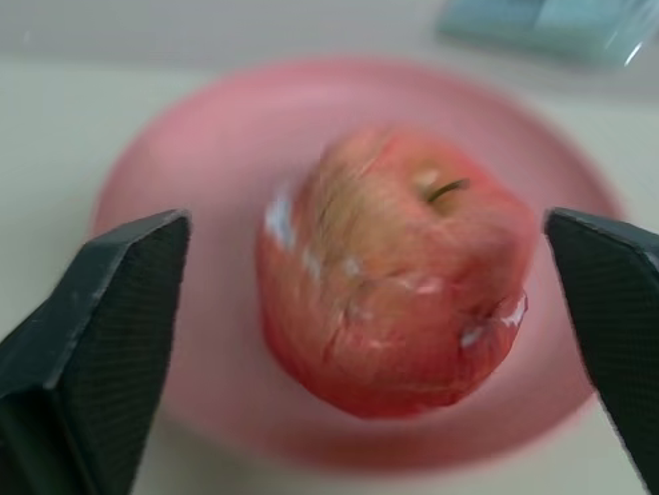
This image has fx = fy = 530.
<question>Is the pink plate at x=228, y=167 positioned on the right or on the left of the pink-red apple, as seen in the image?</question>
<answer>left</answer>
<question>Is the pink-red apple farther from the camera than the pink plate at x=228, y=167? Answer farther if so, closer if not.</question>
<answer>closer</answer>
<question>Would you say the pink-red apple is wider than 16 centimeters?</question>
<answer>no</answer>
